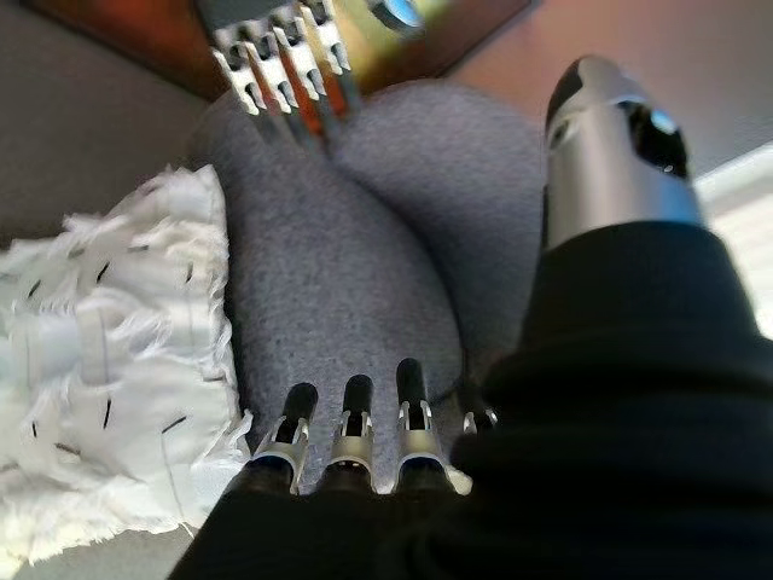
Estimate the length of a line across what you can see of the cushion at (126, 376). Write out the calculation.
True size ≈ 36.5 cm
Edges: (126, 196), (126, 529)
Size in pixels = 529 - 196 = 333 px
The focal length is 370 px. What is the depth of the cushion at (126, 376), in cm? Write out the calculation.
Distance from the camera = focal length * true size / size in pixels = 370 * 36.5 / 333 = 40.6 cm
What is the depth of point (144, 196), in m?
0.45
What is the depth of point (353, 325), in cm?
55.1
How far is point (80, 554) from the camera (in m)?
0.52
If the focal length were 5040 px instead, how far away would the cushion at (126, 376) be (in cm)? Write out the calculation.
Distance from the camera = focal length * true size / size in pixels = 5040 * 36.5 / 333 = 552.4 cm
